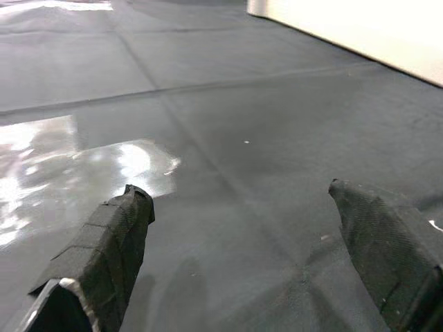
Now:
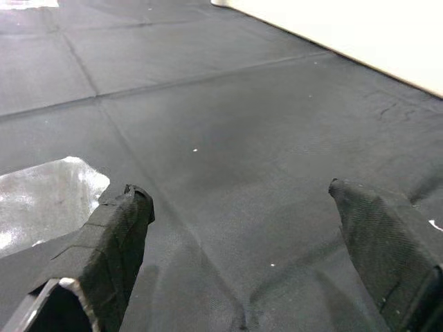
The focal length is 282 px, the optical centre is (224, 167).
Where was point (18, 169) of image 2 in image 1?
[98, 146]
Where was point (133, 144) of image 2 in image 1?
[192, 133]
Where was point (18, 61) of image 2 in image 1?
[82, 57]
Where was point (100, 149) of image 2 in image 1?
[164, 135]
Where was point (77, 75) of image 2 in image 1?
[135, 71]
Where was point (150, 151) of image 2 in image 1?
[207, 140]
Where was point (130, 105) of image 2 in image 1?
[185, 100]
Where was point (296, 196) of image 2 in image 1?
hidden
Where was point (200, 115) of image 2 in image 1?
[248, 112]
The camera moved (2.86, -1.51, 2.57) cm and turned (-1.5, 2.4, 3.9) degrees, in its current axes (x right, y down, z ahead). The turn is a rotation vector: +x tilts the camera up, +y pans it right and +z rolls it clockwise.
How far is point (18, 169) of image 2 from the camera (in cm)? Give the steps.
In image 1: (98, 146)
Lens distortion: small
Corrected for the turn = (98, 146) rotated by (1.5, -2.4, -3.9) degrees = (82, 147)
Disparity in x = 82 − 18 = 64 px
Pixels from centre = 82 − 224 = -142 px
Depth = (focal length × move right − pixels from centre × move ahead) ÷ disparity = (282 × 2.86 − (-142) × 2.57) ÷ 64 = (806.52 − (-364.94)) ÷ 64 = 1171.46 ÷ 64 = 18.3 cm
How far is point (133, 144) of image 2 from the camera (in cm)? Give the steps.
In image 1: (192, 133)
Lens distortion: small
Corrected for the turn = (192, 133) rotated by (1.5, -2.4, -3.9) degrees = (177, 128)
Disparity in x = 177 − 133 = 44 px
Pixels from centre = 177 − 224 = -47 px
Depth = (focal length × move right − pixels from centre × move ahead) ÷ disparity = (282 × 2.86 − (-47) × 2.57) ÷ 44 = (806.52 − (-120.79)) ÷ 44 = 927.31 ÷ 44 = 21.1 cm
